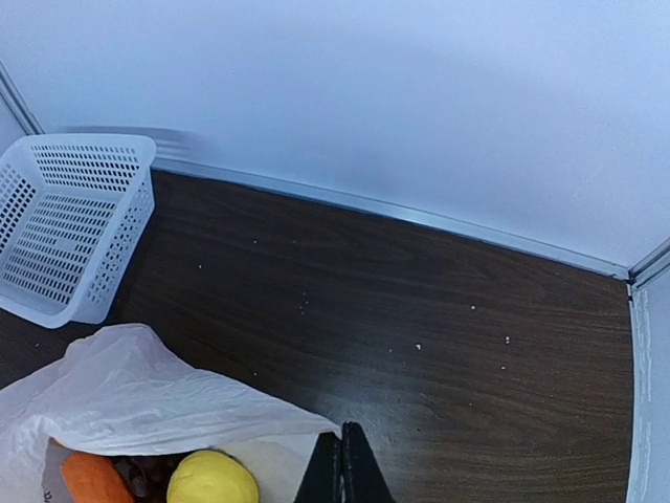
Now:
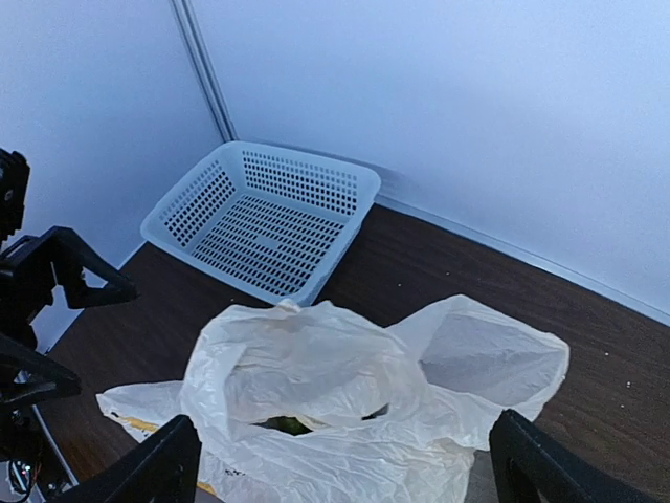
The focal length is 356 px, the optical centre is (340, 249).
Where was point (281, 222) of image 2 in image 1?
[77, 218]
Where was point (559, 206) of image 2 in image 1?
[381, 137]
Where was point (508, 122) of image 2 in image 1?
[291, 43]
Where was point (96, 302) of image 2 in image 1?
moved
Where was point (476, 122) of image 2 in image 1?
[254, 51]
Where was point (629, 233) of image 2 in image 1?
[480, 157]
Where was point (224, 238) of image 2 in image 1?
[28, 250]
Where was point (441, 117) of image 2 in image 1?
[213, 56]
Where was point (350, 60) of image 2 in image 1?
[108, 14]
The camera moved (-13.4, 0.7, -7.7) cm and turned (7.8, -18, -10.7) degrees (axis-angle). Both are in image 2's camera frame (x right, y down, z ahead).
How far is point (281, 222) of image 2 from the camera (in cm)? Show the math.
Same point in image 1: (77, 218)
Lens distortion: too large to triangulate
Depth ≈ 63.4 cm
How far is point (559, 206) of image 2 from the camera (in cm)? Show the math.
Same point in image 1: (381, 137)
Lens distortion: too large to triangulate
Depth ≈ 45.2 cm
